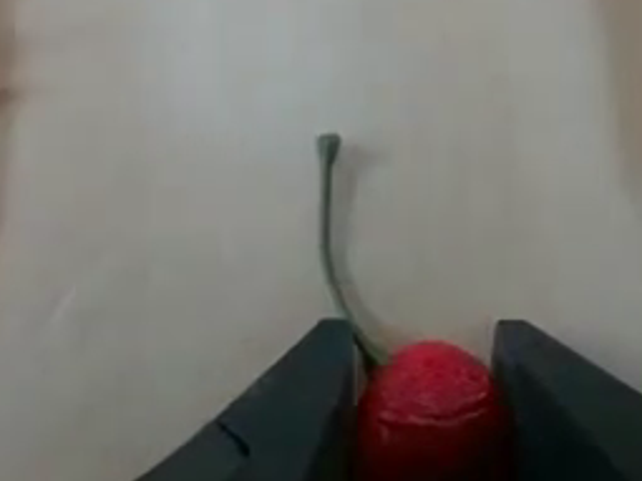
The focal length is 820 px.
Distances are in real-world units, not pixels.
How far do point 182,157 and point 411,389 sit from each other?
0.154 ft

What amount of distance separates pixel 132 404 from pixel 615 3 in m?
0.09

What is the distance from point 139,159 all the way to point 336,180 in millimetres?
28

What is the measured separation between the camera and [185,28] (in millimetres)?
120

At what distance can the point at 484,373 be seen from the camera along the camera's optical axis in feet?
0.33

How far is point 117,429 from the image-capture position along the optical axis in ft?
0.36

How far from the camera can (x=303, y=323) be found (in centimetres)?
11.4

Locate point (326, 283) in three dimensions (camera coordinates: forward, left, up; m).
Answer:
(0.114, -0.001, -0.006)

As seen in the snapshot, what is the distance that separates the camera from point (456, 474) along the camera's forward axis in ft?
0.30

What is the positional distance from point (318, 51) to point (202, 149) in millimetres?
22

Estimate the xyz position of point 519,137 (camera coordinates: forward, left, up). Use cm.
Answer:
(11.8, -2.9, 1.5)

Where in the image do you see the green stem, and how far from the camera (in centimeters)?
(328, 237), 11.5 centimeters

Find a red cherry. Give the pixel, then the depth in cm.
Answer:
[429, 439], 9.3 cm

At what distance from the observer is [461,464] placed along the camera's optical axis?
93 mm

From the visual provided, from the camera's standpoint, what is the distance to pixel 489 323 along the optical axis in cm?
11.4

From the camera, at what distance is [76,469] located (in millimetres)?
111
